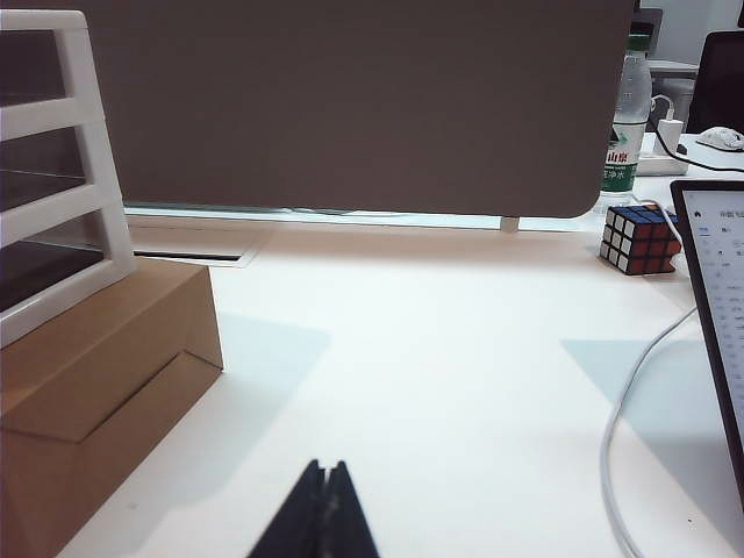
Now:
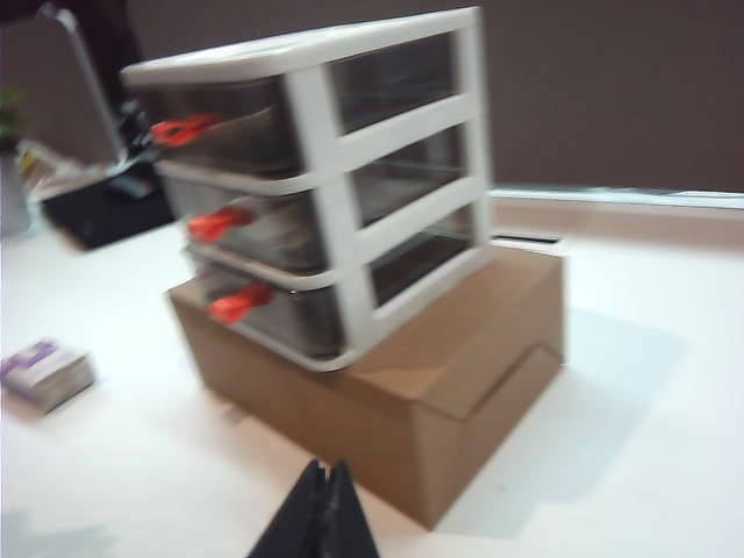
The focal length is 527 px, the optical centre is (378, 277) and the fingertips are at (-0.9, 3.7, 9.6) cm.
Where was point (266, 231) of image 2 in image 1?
out of view
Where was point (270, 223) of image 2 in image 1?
out of view
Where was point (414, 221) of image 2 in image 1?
[7, 231]
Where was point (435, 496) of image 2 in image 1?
[39, 531]
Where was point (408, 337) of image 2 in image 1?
[10, 358]
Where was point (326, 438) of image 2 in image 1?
out of view
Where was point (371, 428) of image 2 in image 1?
out of view
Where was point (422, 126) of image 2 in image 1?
[13, 125]
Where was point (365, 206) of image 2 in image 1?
out of view
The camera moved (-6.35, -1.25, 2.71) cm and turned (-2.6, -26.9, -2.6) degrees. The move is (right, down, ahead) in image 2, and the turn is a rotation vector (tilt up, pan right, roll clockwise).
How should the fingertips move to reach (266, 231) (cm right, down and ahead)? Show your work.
Same point in image 1: out of view, so can't triangulate
Depth ≈ 26.9 cm
Right of the camera = (x - centre x) * depth / focal length = (266 - 378) * 26.9 / 527 = -5.7 cm
Down from the camera = (y - centre y) * depth / focal length = (231 - 277) * 26.9 / 527 = -2.3 cm
Offset = (right, down, depth) - fingertips = (-5.7, -2.3, 26.9) - (-0.9, 3.7, 9.6) = (-4.8, -6.0, 17.3) cm
Would closing now pinch that exact spot? no
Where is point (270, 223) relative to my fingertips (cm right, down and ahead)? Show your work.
Same point in image 1: out of view, so can't triangulate
Depth ≈ 26.3 cm
Right of the camera = (x - centre x) * depth / focal length = (270 - 378) * 26.3 / 527 = -5.4 cm
Down from the camera = (y - centre y) * depth / focal length = (223 - 277) * 26.3 / 527 = -2.7 cm
Offset = (right, down, depth) - fingertips = (-5.4, -2.7, 26.3) - (-0.9, 3.7, 9.6) = (-4.5, -6.4, 16.7) cm
Would closing now pinch that exact spot? no
